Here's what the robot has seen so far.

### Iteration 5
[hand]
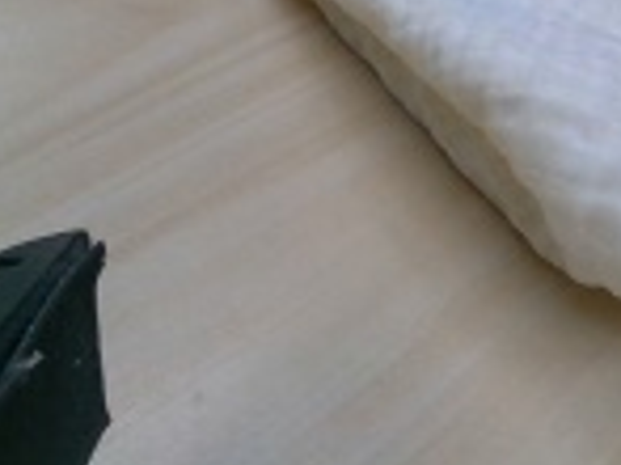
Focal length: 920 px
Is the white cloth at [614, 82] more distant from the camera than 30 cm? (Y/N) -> N
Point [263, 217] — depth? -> 18.1 cm
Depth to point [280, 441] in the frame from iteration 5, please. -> 15.2 cm

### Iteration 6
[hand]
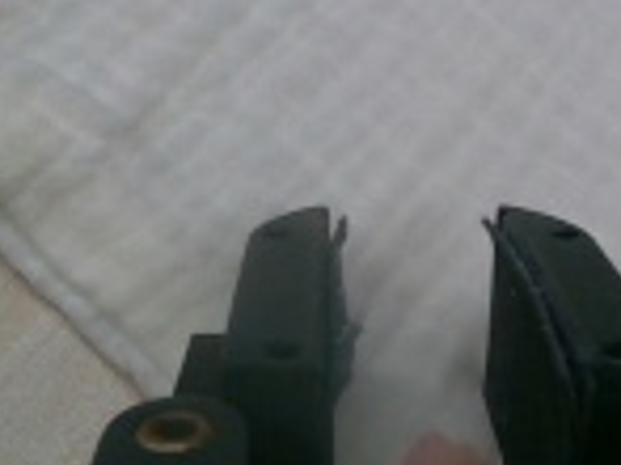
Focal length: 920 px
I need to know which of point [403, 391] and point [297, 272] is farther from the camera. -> Point [403, 391]
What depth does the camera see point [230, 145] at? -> 16.1 cm
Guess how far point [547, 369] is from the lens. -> 8.2 cm

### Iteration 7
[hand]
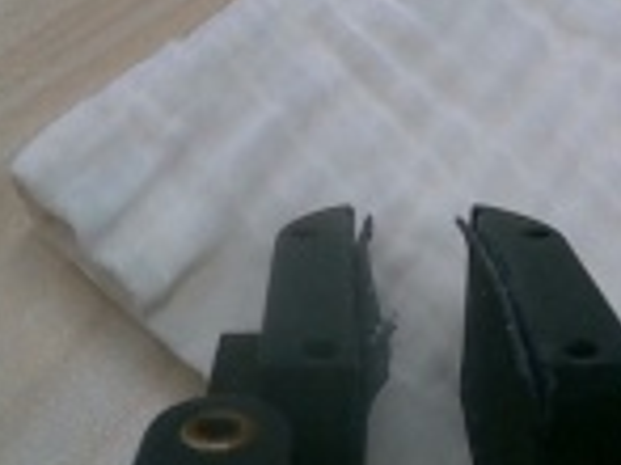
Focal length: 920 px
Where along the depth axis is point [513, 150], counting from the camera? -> 11.4 cm
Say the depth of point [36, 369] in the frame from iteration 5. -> 8.0 cm
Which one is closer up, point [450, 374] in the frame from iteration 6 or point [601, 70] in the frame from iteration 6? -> Point [450, 374] in the frame from iteration 6
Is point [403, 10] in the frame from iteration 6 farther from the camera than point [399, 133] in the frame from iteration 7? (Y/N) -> Y
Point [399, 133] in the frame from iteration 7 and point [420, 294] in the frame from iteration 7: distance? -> 2.3 cm
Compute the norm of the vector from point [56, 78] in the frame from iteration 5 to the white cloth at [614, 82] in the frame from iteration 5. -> 11.6 cm
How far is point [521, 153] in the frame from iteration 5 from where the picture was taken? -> 18.1 cm
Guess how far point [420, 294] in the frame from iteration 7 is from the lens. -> 10.0 cm
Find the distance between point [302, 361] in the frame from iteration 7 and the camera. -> 7.3 cm
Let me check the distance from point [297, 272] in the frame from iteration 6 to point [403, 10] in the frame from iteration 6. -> 10.3 cm
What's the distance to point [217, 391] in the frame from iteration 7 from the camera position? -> 7.9 cm
